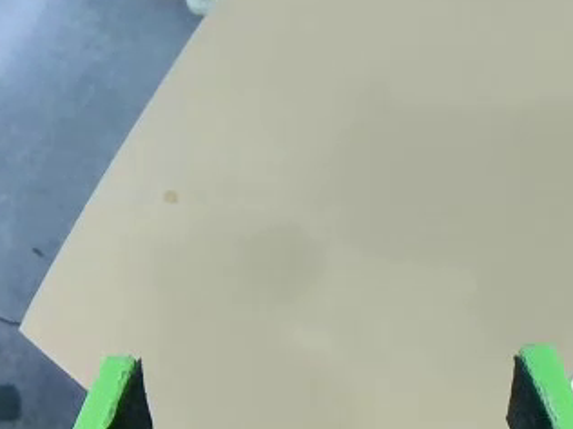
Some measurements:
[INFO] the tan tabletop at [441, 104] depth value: 722 mm
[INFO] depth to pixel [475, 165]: 697 mm
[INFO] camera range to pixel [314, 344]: 706 mm
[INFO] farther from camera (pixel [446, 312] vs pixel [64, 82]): Pixel [64, 82]
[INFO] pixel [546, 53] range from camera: 698 mm
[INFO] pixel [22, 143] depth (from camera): 1990 mm
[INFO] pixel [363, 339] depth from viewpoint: 693 mm
